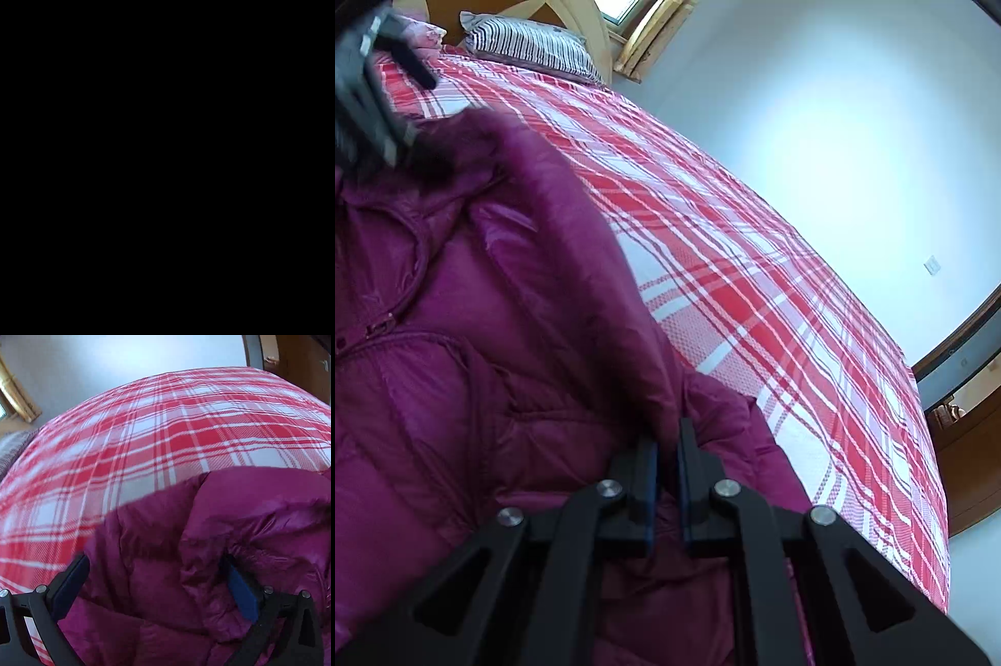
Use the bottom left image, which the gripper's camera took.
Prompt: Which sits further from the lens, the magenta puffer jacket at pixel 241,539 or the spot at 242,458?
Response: spot at 242,458

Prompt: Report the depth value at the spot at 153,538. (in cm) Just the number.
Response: 12

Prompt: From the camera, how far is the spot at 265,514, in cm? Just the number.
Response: 10

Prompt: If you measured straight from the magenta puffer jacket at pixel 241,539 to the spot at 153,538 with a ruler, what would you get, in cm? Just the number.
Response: 7

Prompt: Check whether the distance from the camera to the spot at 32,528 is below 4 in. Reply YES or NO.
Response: NO

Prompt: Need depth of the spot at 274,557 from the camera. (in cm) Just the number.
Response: 9

